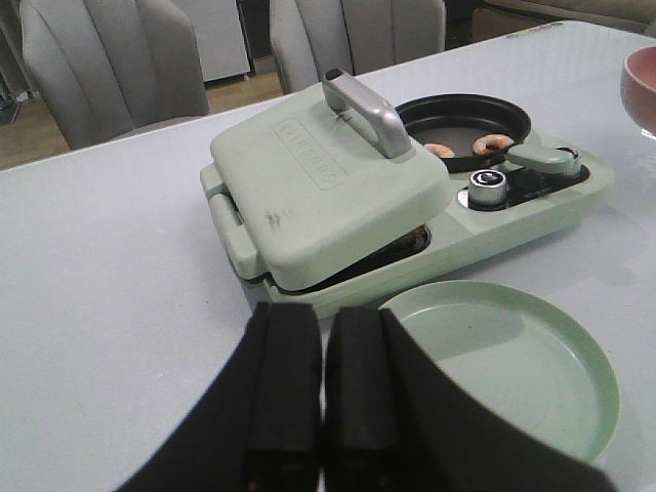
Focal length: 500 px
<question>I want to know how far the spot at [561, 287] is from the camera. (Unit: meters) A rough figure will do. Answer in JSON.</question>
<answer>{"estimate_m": 0.45}</answer>
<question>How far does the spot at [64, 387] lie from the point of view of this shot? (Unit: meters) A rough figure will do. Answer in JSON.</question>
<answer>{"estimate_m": 0.42}</answer>
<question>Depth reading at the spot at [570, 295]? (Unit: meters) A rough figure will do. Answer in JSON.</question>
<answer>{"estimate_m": 0.44}</answer>
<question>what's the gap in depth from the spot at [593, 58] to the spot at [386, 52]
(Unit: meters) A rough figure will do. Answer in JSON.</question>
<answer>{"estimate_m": 0.53}</answer>
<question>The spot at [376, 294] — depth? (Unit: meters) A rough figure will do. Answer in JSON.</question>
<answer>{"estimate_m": 0.42}</answer>
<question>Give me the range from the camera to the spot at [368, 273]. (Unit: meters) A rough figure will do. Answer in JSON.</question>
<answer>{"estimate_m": 0.41}</answer>
